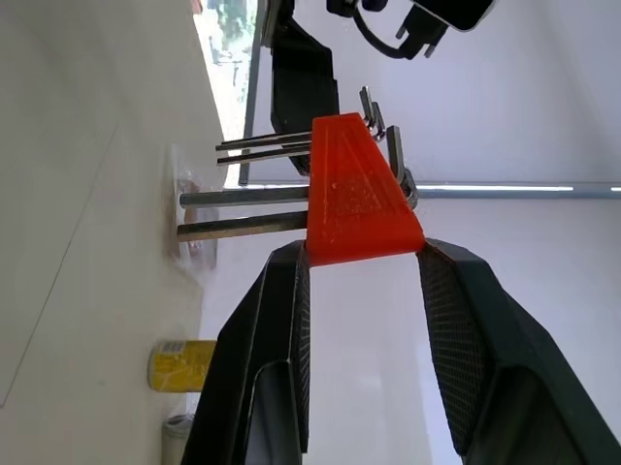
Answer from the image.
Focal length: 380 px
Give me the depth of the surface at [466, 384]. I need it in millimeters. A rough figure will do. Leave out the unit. 69
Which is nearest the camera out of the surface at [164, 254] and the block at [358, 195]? block at [358, 195]
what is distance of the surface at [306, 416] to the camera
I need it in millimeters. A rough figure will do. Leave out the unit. 75
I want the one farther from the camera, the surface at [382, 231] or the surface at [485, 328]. surface at [382, 231]
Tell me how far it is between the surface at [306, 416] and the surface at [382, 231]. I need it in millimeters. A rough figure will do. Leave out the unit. 47
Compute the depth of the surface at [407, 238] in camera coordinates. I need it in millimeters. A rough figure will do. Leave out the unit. 97
